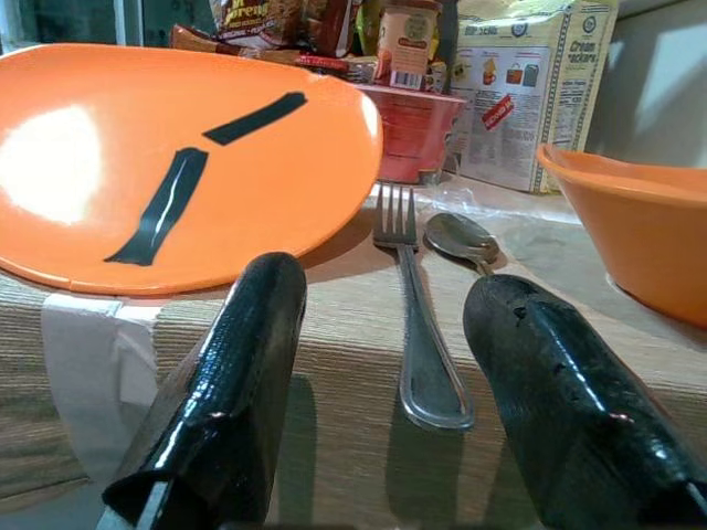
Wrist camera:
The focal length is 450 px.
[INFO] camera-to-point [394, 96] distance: 396 mm
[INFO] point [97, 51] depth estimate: 256 mm
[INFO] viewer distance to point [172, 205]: 208 mm
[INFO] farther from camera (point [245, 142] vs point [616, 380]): point [245, 142]
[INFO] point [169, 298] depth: 162 mm
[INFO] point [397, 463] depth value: 165 mm
